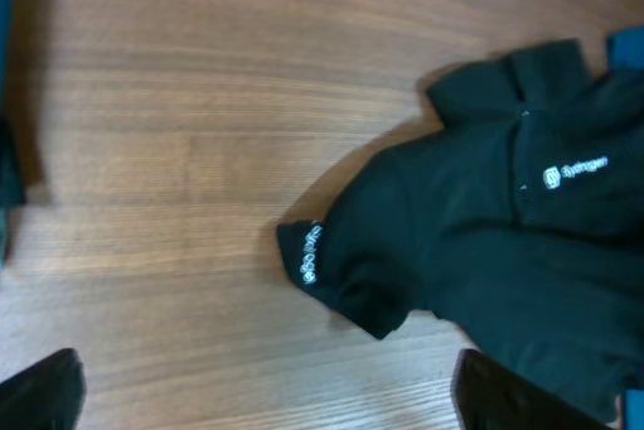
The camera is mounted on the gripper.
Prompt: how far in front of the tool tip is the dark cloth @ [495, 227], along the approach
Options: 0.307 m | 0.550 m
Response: 0.307 m

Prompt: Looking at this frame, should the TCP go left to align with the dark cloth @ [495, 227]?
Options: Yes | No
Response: No

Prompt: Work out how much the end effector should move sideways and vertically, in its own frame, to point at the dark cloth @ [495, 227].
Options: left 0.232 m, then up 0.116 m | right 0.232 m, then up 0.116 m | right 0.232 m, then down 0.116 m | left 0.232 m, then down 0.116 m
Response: right 0.232 m, then down 0.116 m

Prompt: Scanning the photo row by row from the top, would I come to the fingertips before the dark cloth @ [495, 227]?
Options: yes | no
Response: no

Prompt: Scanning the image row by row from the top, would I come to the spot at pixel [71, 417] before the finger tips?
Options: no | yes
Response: no

